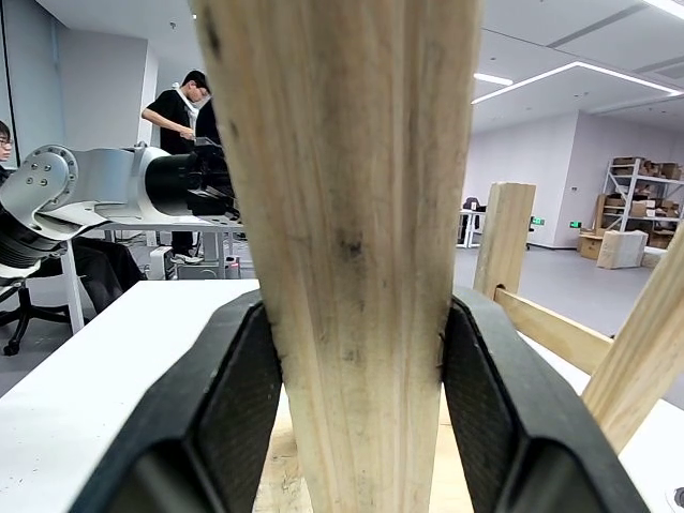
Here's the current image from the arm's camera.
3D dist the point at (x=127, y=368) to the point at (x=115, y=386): 32 millimeters.
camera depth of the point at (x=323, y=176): 62 millimeters.
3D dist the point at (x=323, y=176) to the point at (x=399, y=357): 46 millimeters.
